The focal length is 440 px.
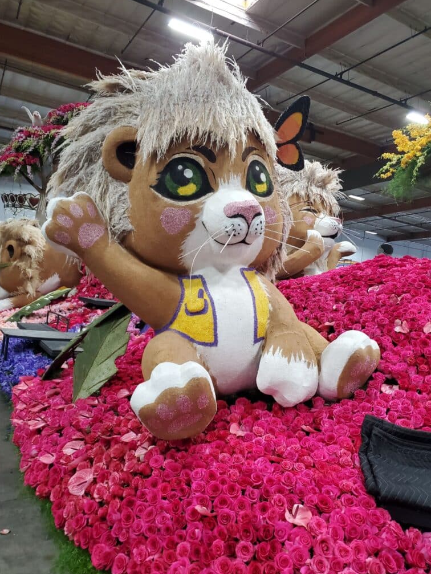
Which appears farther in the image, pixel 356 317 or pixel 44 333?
pixel 44 333

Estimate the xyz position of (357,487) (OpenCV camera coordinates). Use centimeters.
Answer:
(24, 33, 73)

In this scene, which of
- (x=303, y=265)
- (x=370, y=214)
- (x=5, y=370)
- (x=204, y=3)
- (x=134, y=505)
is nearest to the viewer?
(x=134, y=505)

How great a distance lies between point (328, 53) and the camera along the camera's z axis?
3.99m

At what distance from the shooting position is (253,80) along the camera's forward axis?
4318 mm

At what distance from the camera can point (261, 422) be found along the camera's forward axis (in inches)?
37.4

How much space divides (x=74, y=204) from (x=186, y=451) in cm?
60

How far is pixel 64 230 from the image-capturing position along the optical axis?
0.98 metres

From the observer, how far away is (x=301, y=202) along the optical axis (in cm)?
207

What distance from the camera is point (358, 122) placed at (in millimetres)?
5553

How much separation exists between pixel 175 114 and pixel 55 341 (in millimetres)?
1264

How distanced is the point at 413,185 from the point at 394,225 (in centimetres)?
1023

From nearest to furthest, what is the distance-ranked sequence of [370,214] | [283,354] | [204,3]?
[283,354] → [204,3] → [370,214]

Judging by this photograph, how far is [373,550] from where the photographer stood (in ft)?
2.04

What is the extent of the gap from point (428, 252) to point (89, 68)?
1235 centimetres

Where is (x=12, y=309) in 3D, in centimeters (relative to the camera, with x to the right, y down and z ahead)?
(-132, 14, 283)

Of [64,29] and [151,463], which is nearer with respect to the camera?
[151,463]

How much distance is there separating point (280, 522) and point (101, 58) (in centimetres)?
441

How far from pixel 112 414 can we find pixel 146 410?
333 mm

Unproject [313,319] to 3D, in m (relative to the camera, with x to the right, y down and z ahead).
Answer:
(0.33, 0.11, 1.46)

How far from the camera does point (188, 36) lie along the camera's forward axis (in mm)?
3668

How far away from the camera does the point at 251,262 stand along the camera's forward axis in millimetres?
1082
